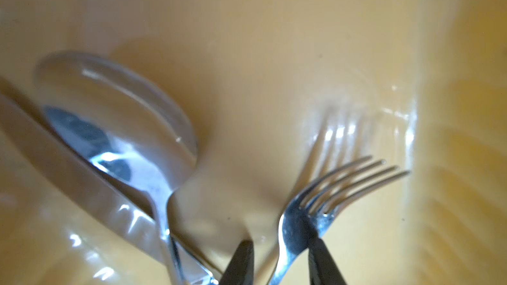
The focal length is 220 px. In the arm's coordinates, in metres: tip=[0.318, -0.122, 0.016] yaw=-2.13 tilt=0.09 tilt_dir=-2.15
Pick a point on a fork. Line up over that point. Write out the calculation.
Fork: at (314, 207)
Spot straight below the gripper: (274, 254)
Gap right in the image ≈ 0.017 m
Gap up in the image ≈ 0.024 m
Image right, in the arm's axes = (cos(yaw), sin(yaw)) = (cos(-2.13), sin(-2.13)) = (-0.531, -0.848)
Image up, in the arm's axes = (-sin(yaw), cos(yaw)) = (0.848, -0.531)
Move = gap right · image right + gap up · image up = 0.017 · (-0.531, -0.848) + 0.024 · (0.848, -0.531) = (0.011, -0.027) m
New position = tip + move = (0.318, -0.122) + (0.011, -0.027) = (0.329, -0.149) m
Distance to move = √(0.011² + (-0.027)²) = 0.029 m
Already lined up (within 0.02 m)? 0.029 ≥ 0.02, so no
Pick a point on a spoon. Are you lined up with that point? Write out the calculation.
Spoon: at (123, 125)
Spot straight below the gripper: (274, 254)
Gap right in the image ≈ -0.041 m
Gap up in the image ≈ 0.062 m
Image right, in the arm's axes = (cos(yaw), sin(yaw)) = (cos(-2.13), sin(-2.13)) = (-0.531, -0.848)
Image up, in the arm's axes = (-sin(yaw), cos(yaw)) = (0.848, -0.531)
Move = gap right · image right + gap up · image up = -0.041 · (-0.531, -0.848) + 0.062 · (0.848, -0.531) = (0.074, 0.002) m
New position = tip + move = (0.318, -0.122) + (0.074, 0.002) = (0.392, -0.120) m
Distance to move = √(0.074² + 0.002²) = 0.074 m
Lined up (within 0.02 m)? 0.074 ≥ 0.02, so no
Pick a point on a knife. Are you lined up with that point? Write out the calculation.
Knife: at (48, 153)
Spot straight below the gripper: (274, 254)
Gap right in the image ≈ -0.066 m
Gap up in the image ≈ 0.053 m
Image right, in the arm's axes = (cos(yaw), sin(yaw)) = (cos(-2.13), sin(-2.13)) = (-0.531, -0.848)
Image up, in the arm's axes = (-sin(yaw), cos(yaw)) = (0.848, -0.531)
Move = gap right · image right + gap up · image up = -0.066 · (-0.531, -0.848) + 0.053 · (0.848, -0.531) = (0.080, 0.028) m
New position = tip + move = (0.318, -0.122) + (0.080, 0.028) = (0.398, -0.094) m
Distance to move = √(0.080² + 0.028²) = 0.085 m
Lined up (within 0.02 m)? 0.085 ≥ 0.02, so no
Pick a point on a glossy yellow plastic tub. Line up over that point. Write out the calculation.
Glossy yellow plastic tub: at (426, 35)
Spot straight below the gripper: (274, 254)
Gap right in the image ≈ 0.043 m
Gap up in the image ≈ 0.082 m
Image right, in the arm's axes = (cos(yaw), sin(yaw)) = (cos(-2.13), sin(-2.13)) = (-0.531, -0.848)
Image up, in the arm's axes = (-sin(yaw), cos(yaw)) = (0.848, -0.531)
Move = gap right · image right + gap up · image up = 0.043 · (-0.531, -0.848) + 0.082 · (0.848, -0.531) = (0.047, -0.080) m
New position = tip + move = (0.318, -0.122) + (0.047, -0.080) = (0.365, -0.202) m
Distance to move = √(0.047² + (-0.080)²) = 0.093 m
Already lined up (within 0.02 m)? 0.093 ≥ 0.02, so no
